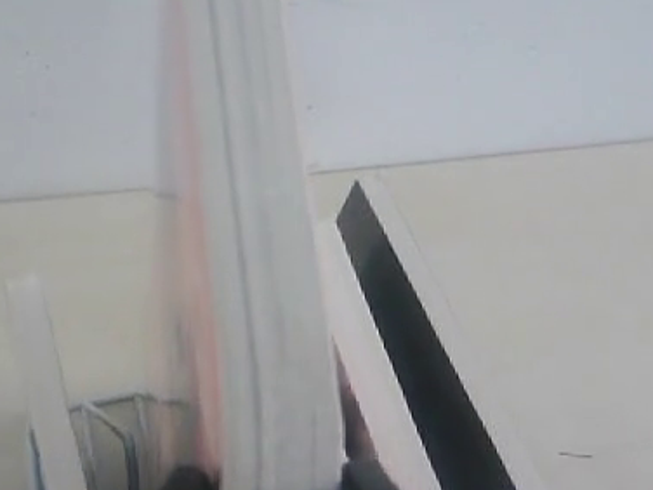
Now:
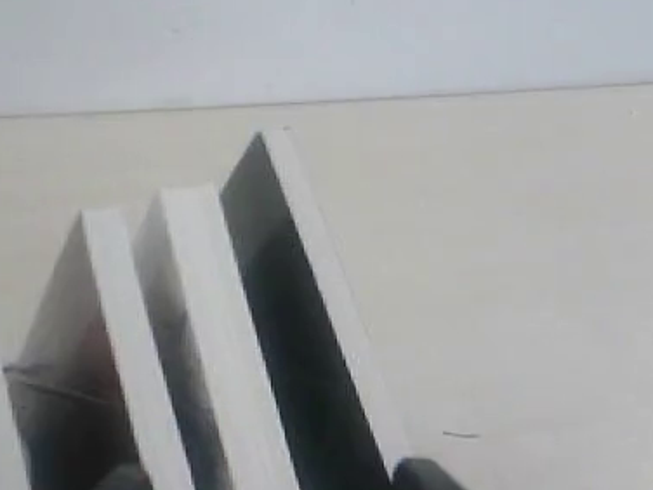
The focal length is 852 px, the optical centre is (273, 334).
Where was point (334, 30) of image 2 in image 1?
[437, 107]
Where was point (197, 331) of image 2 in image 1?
[342, 329]
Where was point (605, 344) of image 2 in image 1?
out of view
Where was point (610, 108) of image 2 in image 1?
out of view
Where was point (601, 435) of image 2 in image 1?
out of view
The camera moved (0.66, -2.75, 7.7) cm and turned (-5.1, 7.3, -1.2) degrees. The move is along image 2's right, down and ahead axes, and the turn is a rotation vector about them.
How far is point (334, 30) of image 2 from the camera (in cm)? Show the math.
Same point in image 1: (437, 107)
Lens distortion: small
With the camera's turn undone = (437, 107) rotated by (5.1, -7.3, 1.2) degrees = (335, 31)
Parallax in x = 335 - 334 = 1 px, too small to triangulate
Estimated depth ≈ 49.7 cm
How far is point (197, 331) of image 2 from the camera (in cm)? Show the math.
Same point in image 1: (342, 329)
Lens distortion: small
With the camera's turn undone = (342, 329) rotated by (5.1, -7.3, 1.2) degrees = (234, 253)
Parallax in y = 253 - 331 = -78 px
Pixels from centre = 253 - 334 = -81 px
Depth = (focal length * move down - pixels from centre * move ahead) / parallax = (852 * (-2.75) - (-81) * 7.7) / (-78) = (-2343 - (-623.7)) / (-78) = -1719.3 / (-78) = 22.0 cm
